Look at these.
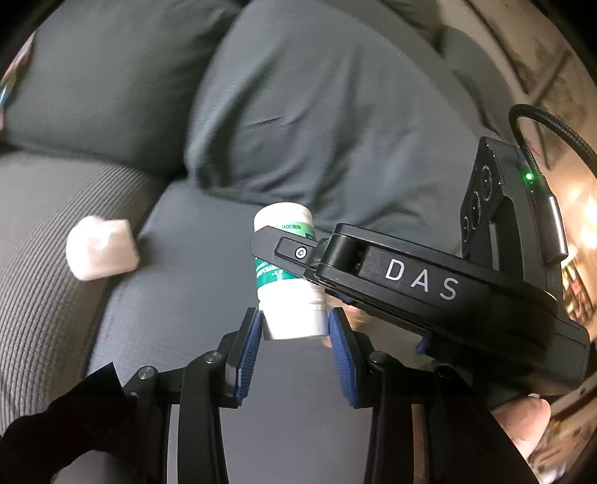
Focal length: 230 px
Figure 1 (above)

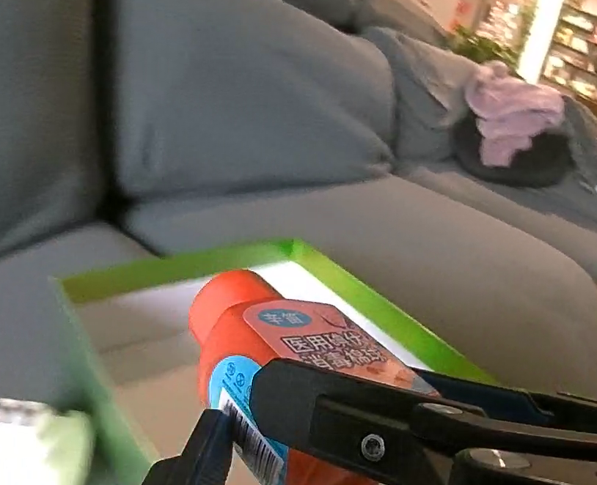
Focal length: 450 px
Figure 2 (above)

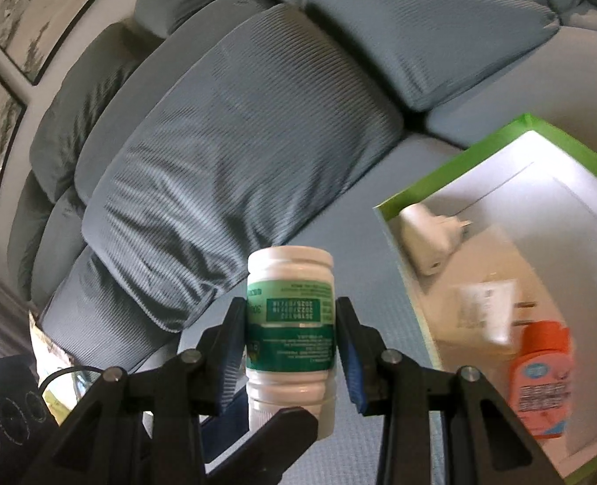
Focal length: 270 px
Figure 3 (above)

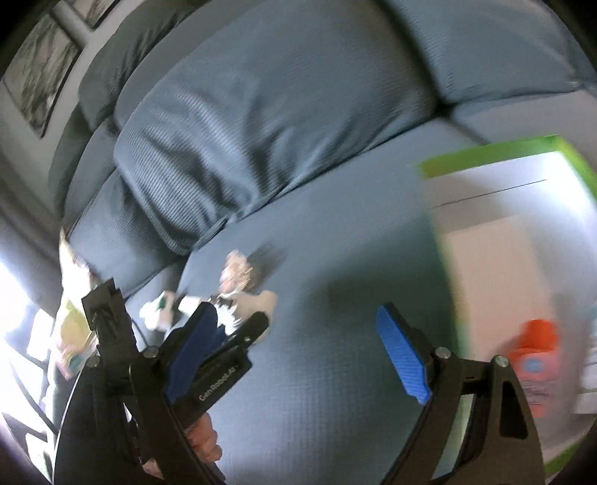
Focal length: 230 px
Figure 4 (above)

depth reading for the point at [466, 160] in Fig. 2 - 1.06 metres
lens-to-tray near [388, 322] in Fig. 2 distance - 0.31 metres
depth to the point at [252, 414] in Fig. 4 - 0.20 metres
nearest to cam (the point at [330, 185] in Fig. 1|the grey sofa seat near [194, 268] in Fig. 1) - the grey sofa seat near [194, 268] in Fig. 1
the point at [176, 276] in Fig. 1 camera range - 0.22 metres
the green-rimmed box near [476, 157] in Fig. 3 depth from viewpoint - 0.20 metres
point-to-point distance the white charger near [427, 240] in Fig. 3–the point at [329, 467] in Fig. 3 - 0.22 metres
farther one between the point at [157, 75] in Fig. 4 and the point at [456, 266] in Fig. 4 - the point at [157, 75] in Fig. 4
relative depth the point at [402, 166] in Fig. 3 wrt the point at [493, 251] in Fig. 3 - 0.17 metres
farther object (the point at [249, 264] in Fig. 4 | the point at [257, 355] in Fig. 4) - the point at [249, 264] in Fig. 4
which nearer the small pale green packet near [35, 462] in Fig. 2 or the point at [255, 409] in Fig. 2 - the point at [255, 409] in Fig. 2
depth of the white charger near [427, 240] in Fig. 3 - 0.21 metres
